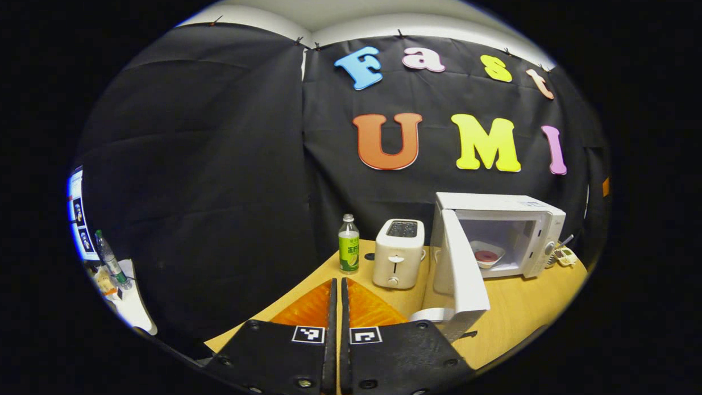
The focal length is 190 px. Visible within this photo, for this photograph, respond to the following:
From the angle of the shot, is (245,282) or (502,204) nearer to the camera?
(502,204)

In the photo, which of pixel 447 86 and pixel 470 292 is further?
pixel 447 86

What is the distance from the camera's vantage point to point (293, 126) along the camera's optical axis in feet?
2.41

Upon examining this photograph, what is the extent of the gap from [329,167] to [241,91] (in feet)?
1.83

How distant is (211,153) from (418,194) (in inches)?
33.25

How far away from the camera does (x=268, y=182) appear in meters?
0.68

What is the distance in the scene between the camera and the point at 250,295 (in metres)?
0.62

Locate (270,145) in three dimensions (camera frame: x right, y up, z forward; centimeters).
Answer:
(-32.7, 24.6, 66.7)

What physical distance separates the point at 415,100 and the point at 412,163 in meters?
0.34

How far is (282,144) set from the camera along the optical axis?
27.75 inches

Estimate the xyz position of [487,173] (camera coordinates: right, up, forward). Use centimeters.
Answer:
(60.8, 12.6, 63.3)

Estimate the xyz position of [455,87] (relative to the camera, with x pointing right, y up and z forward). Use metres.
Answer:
(0.505, 0.600, 0.611)

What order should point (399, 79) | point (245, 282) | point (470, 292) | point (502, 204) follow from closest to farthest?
point (470, 292), point (502, 204), point (245, 282), point (399, 79)

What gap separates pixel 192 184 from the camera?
1.496 ft

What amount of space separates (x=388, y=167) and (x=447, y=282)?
0.65 meters

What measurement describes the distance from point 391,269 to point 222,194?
2.039ft

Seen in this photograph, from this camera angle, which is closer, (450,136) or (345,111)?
(450,136)

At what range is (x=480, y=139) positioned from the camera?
2.047 feet

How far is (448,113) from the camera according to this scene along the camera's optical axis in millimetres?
653

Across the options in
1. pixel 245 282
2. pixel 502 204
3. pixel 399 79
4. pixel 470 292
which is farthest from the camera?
pixel 399 79

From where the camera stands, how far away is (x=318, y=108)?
76.9 centimetres

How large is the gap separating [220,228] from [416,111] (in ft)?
3.21

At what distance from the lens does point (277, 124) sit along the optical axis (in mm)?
676
